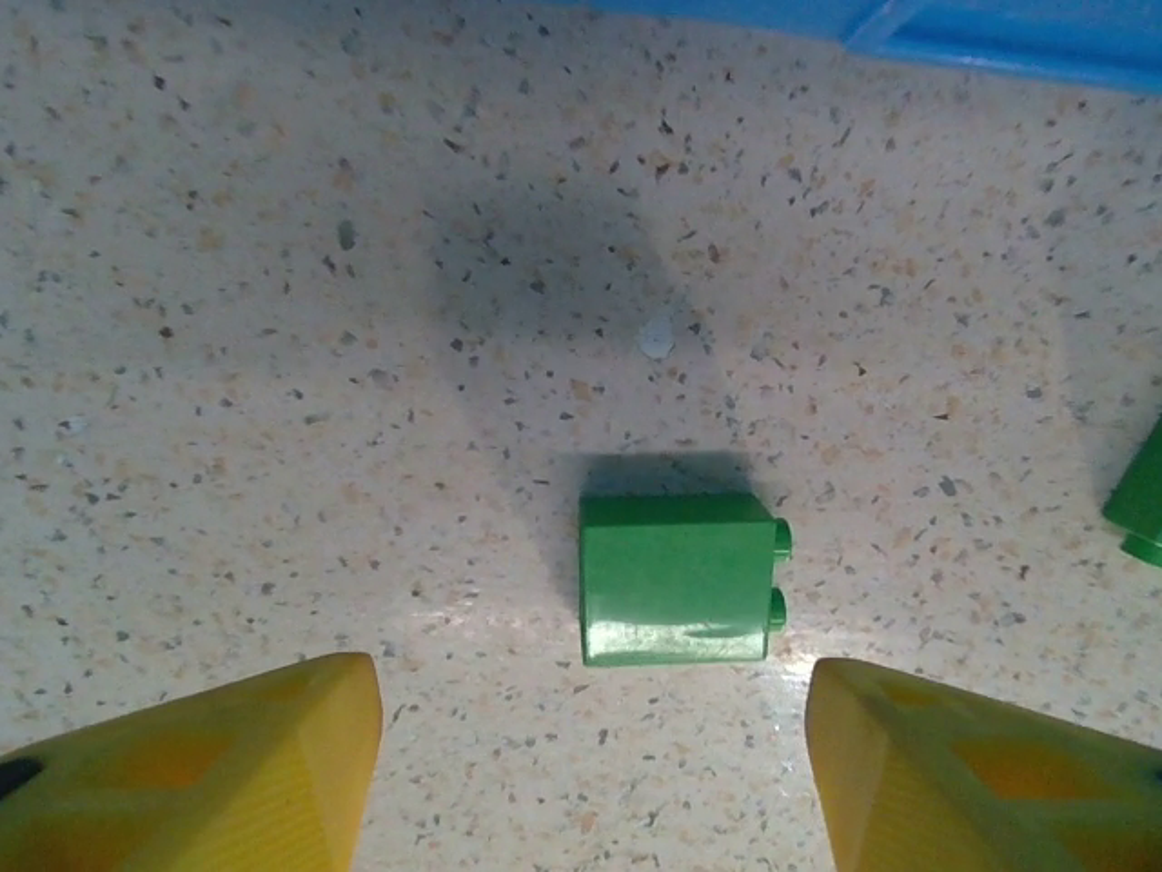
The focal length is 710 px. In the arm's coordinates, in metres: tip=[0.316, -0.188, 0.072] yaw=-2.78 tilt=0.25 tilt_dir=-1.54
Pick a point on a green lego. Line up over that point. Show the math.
Green lego: at (1141, 493)
Where the gripper would land: (571, 550)
Offset right in the image ≈ 0.123 m
Offset up in the image ≈ 0.008 m
Image right, in the arm's axes = (cos(yaw), sin(yaw)) = (cos(-2.78), sin(-2.78)) = (-0.935, -0.354)
Image up, in the arm's axes = (-sin(yaw), cos(yaw)) = (0.354, -0.935)
Move = offset right × image right + offset up × image up = 0.123 × (-0.935, -0.354) + 0.008 × (0.354, -0.935) = (-0.112, -0.051) m
New position = tip + move = (0.316, -0.188) + (-0.112, -0.051) = (0.204, -0.239) m
Length of the move = √((-0.112)² + (-0.051)²) = 0.123 m
Already lined up (within 0.02 m)? 0.123 ≥ 0.02, so no
